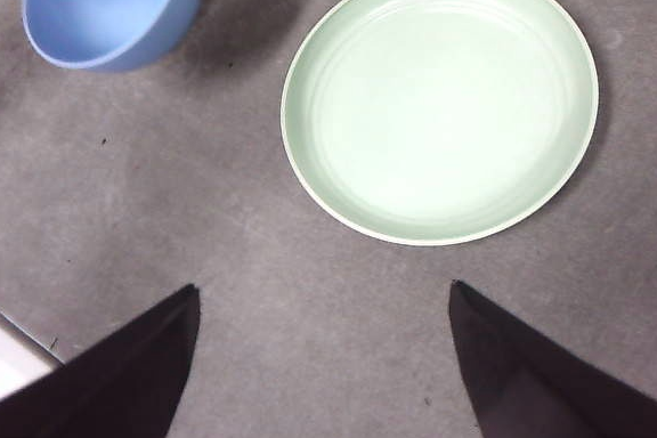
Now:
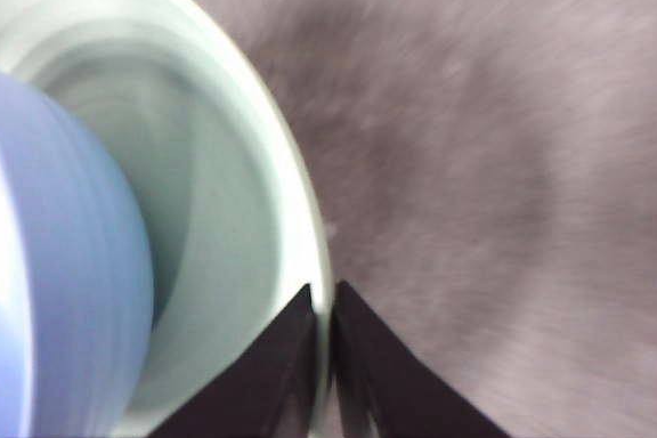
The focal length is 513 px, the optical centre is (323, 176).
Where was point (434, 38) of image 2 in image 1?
out of view
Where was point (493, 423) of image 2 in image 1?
on the gripper
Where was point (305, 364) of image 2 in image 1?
on the gripper
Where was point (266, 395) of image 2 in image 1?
on the gripper
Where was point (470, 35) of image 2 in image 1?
out of view
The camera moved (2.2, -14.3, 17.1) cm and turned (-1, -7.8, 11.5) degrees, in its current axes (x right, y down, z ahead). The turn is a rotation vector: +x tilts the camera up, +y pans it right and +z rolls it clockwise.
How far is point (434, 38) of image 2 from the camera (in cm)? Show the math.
In image 1: out of view, so can't triangulate
Depth by eye ≈ 22.8 cm
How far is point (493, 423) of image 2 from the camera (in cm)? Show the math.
In image 1: it moves with the camera, so can't triangulate
Depth by eye ≈ 6.9 cm
